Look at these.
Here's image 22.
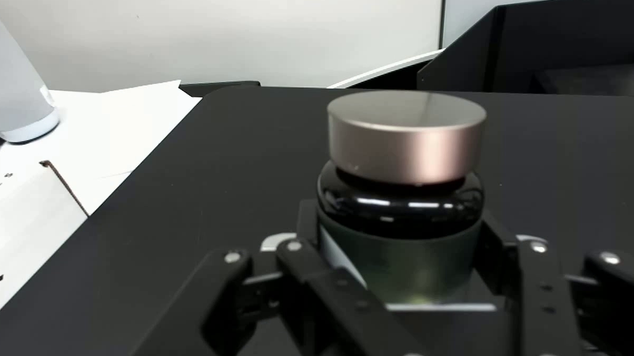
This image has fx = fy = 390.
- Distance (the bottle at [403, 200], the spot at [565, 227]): 0.330 metres
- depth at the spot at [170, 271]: 0.404 metres
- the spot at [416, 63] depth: 1.197 metres
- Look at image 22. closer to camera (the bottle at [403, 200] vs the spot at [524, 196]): the bottle at [403, 200]
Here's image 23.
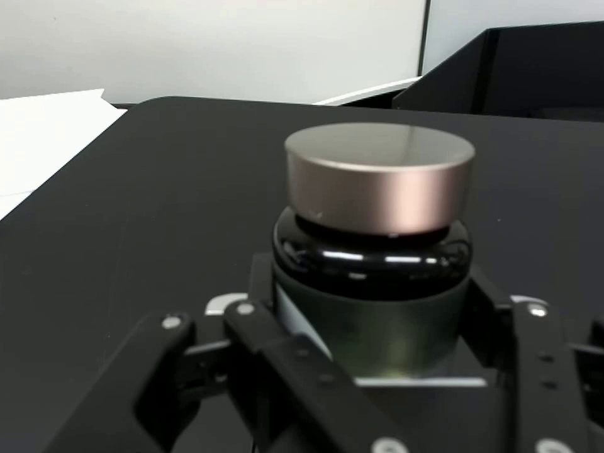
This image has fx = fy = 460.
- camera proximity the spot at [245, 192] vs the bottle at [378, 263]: the bottle at [378, 263]
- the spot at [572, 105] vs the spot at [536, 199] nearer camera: the spot at [536, 199]
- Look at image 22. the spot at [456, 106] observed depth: 0.140 metres
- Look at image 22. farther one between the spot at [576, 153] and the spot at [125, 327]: the spot at [576, 153]
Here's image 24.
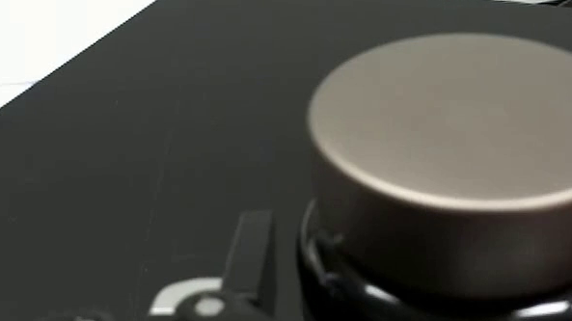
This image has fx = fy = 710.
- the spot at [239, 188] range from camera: 0.429 metres
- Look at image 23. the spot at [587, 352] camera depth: 0.118 metres
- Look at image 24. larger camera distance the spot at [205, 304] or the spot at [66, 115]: the spot at [66, 115]
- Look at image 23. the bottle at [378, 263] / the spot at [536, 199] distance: 0.376 metres
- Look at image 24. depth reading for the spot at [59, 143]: 0.485 metres
